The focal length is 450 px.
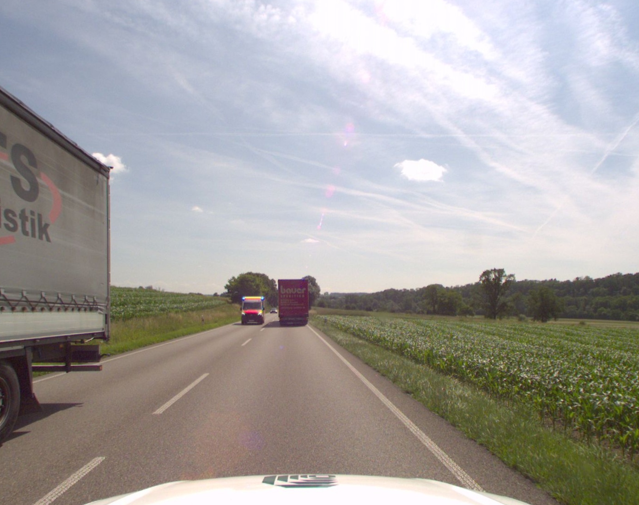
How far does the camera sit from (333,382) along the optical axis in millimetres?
8799

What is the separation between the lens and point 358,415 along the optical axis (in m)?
6.07

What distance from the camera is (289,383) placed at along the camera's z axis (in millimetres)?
8791

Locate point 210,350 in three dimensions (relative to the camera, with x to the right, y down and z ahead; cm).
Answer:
(-400, 357, 1589)

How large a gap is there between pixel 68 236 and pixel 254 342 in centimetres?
1436

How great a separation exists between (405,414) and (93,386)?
6.22 metres

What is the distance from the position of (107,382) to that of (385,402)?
5953mm

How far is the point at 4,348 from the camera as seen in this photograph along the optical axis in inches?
181

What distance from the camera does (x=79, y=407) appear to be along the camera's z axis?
6.71 meters

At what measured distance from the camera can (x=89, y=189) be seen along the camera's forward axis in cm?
715

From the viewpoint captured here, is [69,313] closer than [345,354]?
Yes

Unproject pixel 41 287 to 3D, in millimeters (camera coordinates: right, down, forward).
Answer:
(-3563, 440, 5519)

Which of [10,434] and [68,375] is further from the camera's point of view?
[68,375]

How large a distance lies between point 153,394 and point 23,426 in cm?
264

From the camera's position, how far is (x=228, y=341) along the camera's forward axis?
20.7m

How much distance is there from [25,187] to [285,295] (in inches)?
1253

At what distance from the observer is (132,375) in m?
9.98

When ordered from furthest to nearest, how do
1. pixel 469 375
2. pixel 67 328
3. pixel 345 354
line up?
pixel 345 354 → pixel 469 375 → pixel 67 328

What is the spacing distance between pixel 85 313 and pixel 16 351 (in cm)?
175

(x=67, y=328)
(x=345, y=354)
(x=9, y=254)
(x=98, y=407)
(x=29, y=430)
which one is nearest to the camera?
(x=9, y=254)

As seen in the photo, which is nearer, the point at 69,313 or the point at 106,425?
the point at 106,425

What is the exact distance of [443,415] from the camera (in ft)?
20.3

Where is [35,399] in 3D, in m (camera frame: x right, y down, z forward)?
(-3.68, 1.87, 5.40)
